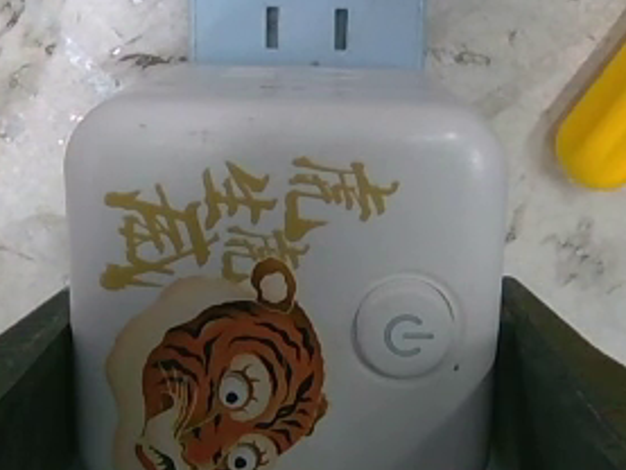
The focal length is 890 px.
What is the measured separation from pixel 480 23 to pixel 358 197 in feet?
0.315

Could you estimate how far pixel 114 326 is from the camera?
0.115 m

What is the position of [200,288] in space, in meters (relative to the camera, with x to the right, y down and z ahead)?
(-0.014, 0.007, 0.114)

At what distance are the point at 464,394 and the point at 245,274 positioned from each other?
0.033 meters

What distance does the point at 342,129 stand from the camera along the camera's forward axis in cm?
10.9

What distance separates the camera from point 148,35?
0.188 m

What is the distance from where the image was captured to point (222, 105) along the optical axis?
0.111m

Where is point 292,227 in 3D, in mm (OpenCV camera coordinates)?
(-2, -1, 112)

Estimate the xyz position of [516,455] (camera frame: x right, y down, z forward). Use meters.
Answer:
(0.027, 0.029, 0.118)

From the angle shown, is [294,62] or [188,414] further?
[294,62]

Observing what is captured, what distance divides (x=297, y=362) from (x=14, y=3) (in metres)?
0.113

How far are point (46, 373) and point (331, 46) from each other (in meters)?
0.083

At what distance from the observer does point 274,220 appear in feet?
0.365

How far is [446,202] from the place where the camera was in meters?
0.111

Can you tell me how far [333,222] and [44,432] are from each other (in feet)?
0.146

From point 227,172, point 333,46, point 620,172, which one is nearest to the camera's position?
point 227,172

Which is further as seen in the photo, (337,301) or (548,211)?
(548,211)

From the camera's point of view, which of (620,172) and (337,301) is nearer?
(337,301)

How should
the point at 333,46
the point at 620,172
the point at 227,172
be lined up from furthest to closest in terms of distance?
the point at 620,172
the point at 333,46
the point at 227,172

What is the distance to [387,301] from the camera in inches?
4.46

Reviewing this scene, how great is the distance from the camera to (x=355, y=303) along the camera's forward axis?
0.374ft

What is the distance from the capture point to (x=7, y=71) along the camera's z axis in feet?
0.618

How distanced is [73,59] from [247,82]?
0.243ft
